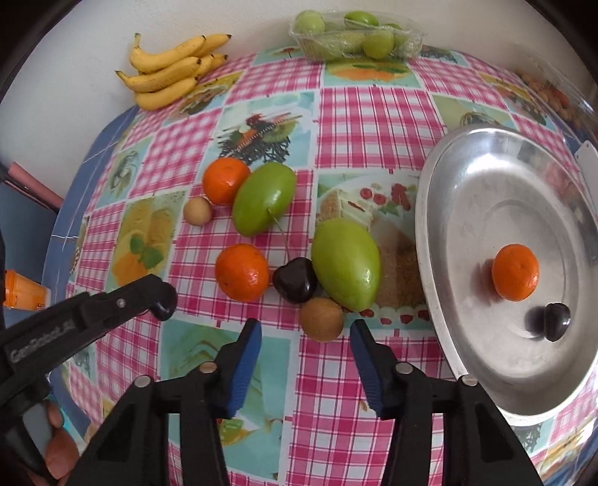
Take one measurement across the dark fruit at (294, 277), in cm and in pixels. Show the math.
Real span ≈ 2.5 cm
Endpoints: (286, 263), (308, 299)
Span in pixels = √((308 − 286)² + (299 − 263)²) = 42 px
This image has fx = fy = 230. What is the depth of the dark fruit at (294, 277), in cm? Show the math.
Distance from the camera = focal length × real span / span in pixels = 230 × 2.5 / 42 = 13.7 cm
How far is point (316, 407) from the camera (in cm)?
12.6
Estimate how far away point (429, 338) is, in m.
0.12
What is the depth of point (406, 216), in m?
0.15
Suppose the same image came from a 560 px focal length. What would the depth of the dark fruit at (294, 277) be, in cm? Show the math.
Distance from the camera = focal length × real span / span in pixels = 560 × 2.5 / 42 = 33.3 cm
